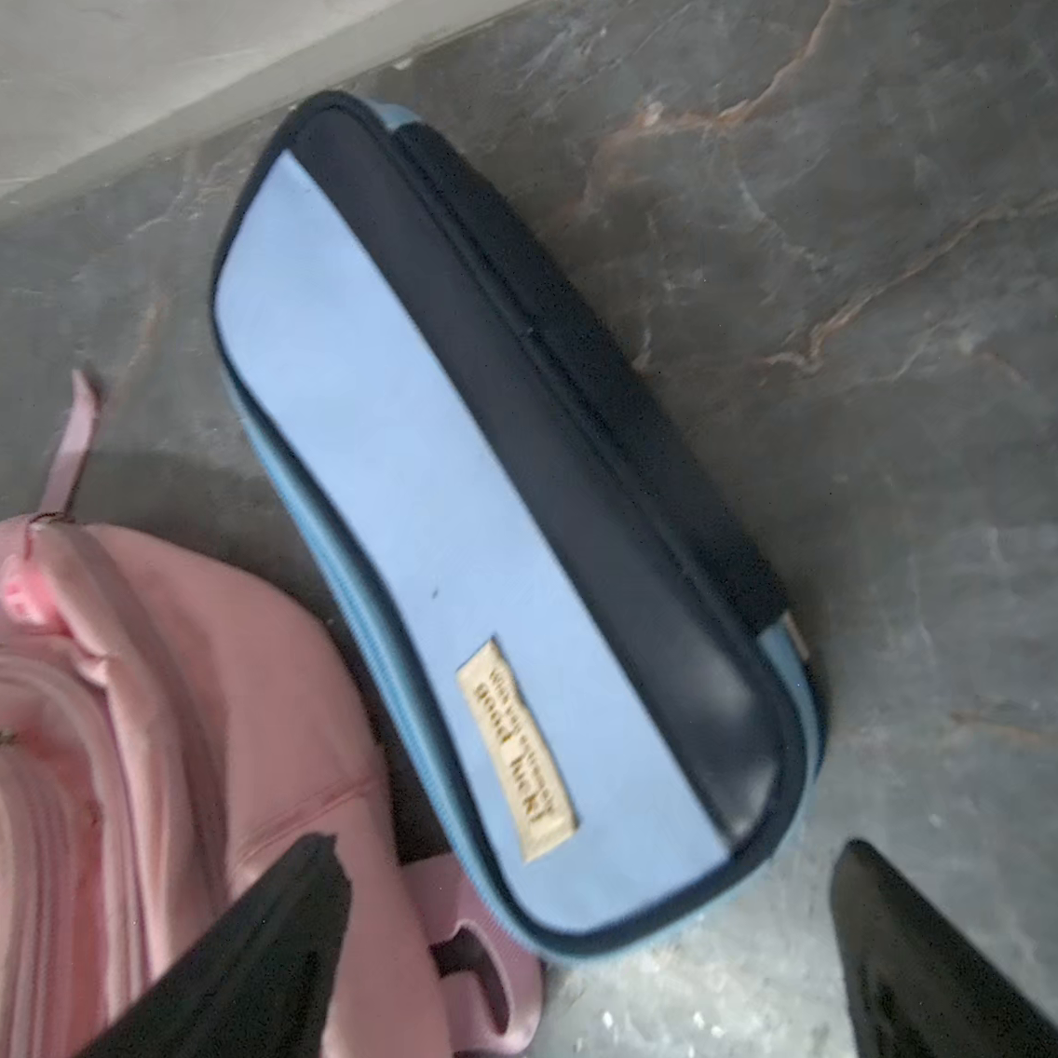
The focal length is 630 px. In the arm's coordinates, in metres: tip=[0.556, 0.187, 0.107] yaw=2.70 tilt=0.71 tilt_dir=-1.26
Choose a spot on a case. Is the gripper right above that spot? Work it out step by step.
Case: pixel (502, 549)
Spot straight below the gripper: (691, 766)
Error right in the picture ≈ -0.051 m
Error up in the picture ≈ 0.042 m
Picture right, in the arm's axes = (cos(yaw), sin(yaw)) = (cos(2.70), sin(2.70)) = (-0.904, 0.427)
Picture up, in the arm's axes = (-sin(yaw), cos(yaw)) = (-0.427, -0.904)
Move = error right * picture right + error up * picture up = -0.051 * (-0.904, 0.427) + 0.042 * (-0.427, -0.904) = (0.028, -0.060) m
New position = tip + move = (0.556, 0.187) + (0.028, -0.060) = (0.584, 0.127) m
Length of the move = sqrt(0.028^2 + (-0.060)^2) = 0.066 m
Lined up (within 0.02 m)? 0.066 >= 0.02, so no
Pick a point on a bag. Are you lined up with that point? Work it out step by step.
Bag: pixel (19, 771)
Spot straight below the gripper: (691, 766)
Error right in the picture ≈ -0.236 m
Error up in the picture ≈ -0.031 m
Picture right, in the arm's axes = (cos(yaw), sin(yaw)) = (cos(2.70), sin(2.70)) = (-0.904, 0.427)
Picture up, in the arm's axes = (-sin(yaw), cos(yaw)) = (-0.427, -0.904)
Move = error right * picture right + error up * picture up = -0.236 * (-0.904, 0.427) + (-0.031) * (-0.427, -0.904) = (0.227, -0.073) m
New position = tip + move = (0.556, 0.187) + (0.227, -0.073) = (0.783, 0.114) m
Length of the move = sqrt(0.227^2 + (-0.073)^2) = 0.238 m
Lined up (within 0.02 m)? 0.238 >= 0.02, so no
